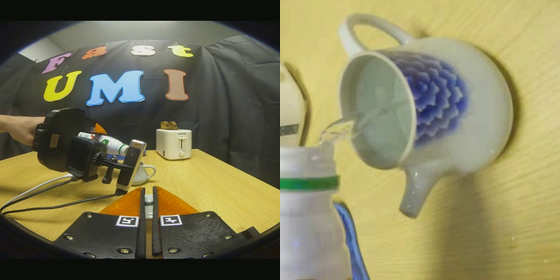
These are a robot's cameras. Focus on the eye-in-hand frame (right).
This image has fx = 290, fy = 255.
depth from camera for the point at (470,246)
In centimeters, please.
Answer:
23.1 cm
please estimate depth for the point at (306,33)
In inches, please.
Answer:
15.1 in
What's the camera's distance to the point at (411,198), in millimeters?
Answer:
186 mm
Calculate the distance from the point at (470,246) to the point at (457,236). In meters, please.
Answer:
0.017 m
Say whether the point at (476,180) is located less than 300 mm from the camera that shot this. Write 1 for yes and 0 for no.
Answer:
1
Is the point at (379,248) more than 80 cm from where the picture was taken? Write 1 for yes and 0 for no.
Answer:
0
